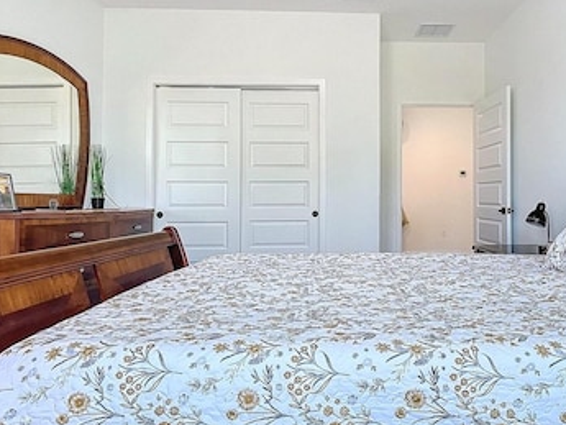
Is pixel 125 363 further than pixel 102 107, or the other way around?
pixel 102 107

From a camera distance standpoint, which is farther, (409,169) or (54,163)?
(409,169)

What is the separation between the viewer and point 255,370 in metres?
0.87

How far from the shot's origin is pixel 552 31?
3.00 metres

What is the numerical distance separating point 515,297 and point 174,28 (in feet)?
12.8

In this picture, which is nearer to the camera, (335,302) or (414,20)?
(335,302)

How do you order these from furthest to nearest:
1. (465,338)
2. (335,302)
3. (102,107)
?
(102,107) → (335,302) → (465,338)

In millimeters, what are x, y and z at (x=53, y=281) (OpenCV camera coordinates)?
(-605, 184, 1401)

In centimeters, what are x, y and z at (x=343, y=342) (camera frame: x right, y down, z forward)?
(12, 25, 89)

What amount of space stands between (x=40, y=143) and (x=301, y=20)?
7.46 feet

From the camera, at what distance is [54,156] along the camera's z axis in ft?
12.2

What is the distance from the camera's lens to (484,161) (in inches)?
169

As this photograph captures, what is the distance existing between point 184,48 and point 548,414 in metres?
4.14

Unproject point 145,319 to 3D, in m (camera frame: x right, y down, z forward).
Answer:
(-0.29, 0.23, 1.11)

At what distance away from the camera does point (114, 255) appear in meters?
1.70

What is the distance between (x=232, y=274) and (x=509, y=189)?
2.94 metres

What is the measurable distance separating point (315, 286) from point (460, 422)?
2.36ft

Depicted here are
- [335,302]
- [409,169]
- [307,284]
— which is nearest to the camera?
[335,302]

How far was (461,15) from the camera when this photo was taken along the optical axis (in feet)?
12.8

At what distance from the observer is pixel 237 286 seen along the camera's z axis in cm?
150

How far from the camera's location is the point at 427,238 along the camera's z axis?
665 cm

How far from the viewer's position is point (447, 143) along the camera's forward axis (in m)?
6.58

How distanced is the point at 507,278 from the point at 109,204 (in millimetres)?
3684
